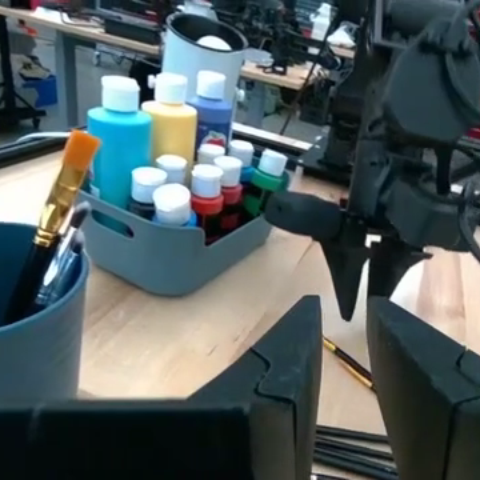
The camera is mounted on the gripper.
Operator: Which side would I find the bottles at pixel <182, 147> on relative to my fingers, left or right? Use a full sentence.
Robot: From the hand's current position, the bottles at pixel <182, 147> are to the left.
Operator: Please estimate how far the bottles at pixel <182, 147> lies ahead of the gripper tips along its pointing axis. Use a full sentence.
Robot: The remaining forward travel before the fingers are even with the bottles at pixel <182, 147> is 12.4 in.
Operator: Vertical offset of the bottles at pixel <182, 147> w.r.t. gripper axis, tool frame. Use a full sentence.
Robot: To line the gripper up with the bottles at pixel <182, 147> in its own frame, it must move 0.1 in up.
